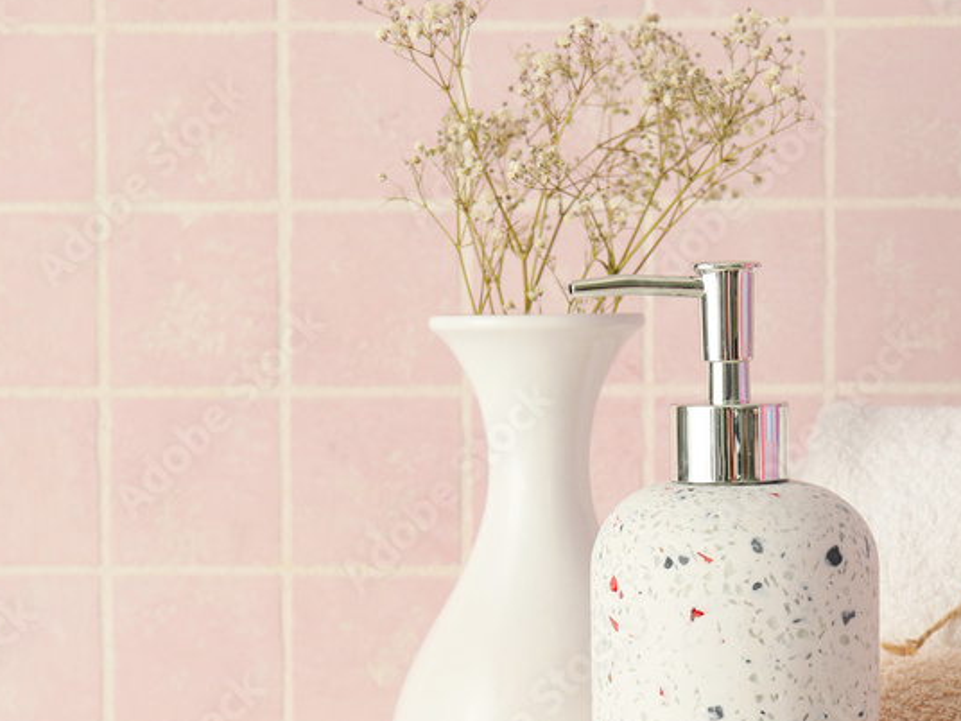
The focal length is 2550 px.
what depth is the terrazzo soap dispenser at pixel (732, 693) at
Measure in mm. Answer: roughly 634 mm
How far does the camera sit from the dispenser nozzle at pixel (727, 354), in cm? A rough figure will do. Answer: roughly 66 cm
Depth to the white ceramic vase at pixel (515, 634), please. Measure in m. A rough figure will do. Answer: roughly 0.72 m
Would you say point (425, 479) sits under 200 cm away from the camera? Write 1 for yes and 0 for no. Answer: 1
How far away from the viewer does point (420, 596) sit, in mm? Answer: roughly 857 mm
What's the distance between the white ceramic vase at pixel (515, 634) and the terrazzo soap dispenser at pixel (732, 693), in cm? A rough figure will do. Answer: roughly 10 cm
